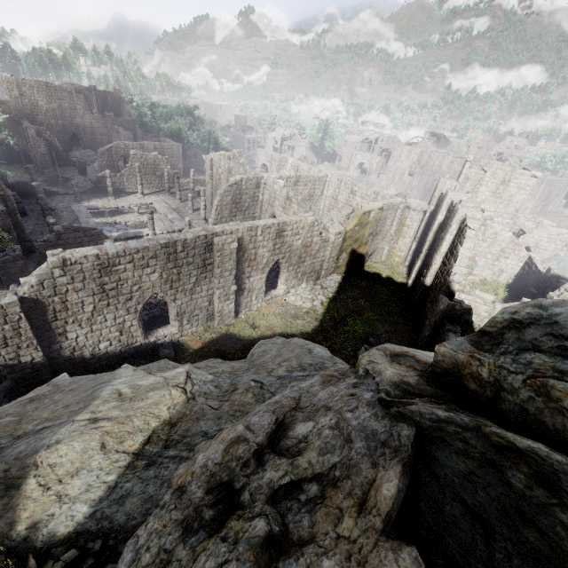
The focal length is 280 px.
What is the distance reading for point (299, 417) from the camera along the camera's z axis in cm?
290

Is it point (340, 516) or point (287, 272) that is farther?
point (287, 272)

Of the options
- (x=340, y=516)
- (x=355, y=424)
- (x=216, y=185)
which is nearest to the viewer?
(x=340, y=516)

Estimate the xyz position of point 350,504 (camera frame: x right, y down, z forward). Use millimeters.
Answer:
(472, 1573, 2025)

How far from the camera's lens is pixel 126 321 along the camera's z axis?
14.5 meters

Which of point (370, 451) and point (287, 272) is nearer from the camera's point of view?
point (370, 451)

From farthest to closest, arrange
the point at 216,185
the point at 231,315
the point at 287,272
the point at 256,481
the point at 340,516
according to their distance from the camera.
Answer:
the point at 216,185 → the point at 287,272 → the point at 231,315 → the point at 256,481 → the point at 340,516

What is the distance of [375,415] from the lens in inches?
105

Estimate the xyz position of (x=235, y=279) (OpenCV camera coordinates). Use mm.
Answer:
(-3066, -309, 18000)

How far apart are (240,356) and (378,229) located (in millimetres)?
17864

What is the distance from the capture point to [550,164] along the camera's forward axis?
7550cm

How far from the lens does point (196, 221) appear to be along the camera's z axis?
109 ft

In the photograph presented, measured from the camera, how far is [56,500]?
314cm

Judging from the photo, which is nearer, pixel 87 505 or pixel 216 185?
pixel 87 505

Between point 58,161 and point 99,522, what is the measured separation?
2489 inches

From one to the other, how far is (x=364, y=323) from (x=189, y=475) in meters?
19.0

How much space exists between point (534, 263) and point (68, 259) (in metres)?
33.6

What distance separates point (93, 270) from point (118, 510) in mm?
11421

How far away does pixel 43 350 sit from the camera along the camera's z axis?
12461 mm

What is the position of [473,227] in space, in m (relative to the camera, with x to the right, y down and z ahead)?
(11.06, -3.29, 16.58)

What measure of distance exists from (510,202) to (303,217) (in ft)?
76.9

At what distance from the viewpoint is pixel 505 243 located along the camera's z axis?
26141 mm

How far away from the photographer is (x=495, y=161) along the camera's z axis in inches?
1254
